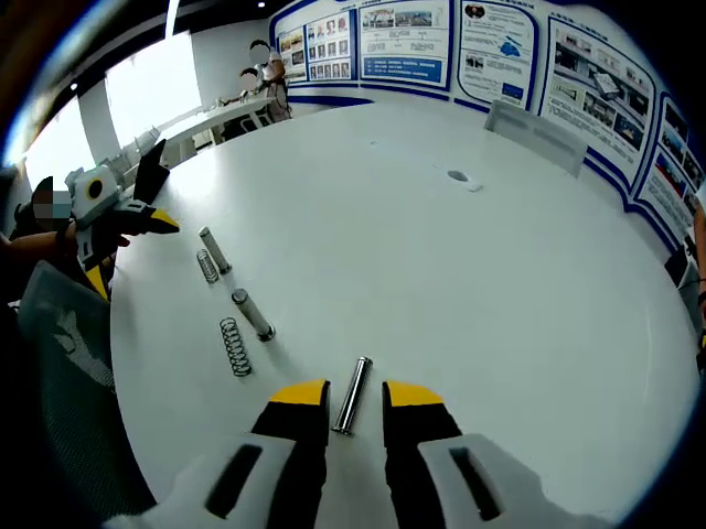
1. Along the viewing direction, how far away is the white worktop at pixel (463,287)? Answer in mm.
About 210 mm.
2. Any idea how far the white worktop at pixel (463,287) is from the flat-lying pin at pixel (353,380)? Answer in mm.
Roughly 136 mm.
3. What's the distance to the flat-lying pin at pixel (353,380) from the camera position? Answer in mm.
It's roughly 153 mm from the lens.
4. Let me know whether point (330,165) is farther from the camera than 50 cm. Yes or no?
no
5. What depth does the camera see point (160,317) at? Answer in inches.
7.4 in.
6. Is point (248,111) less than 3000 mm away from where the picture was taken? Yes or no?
yes
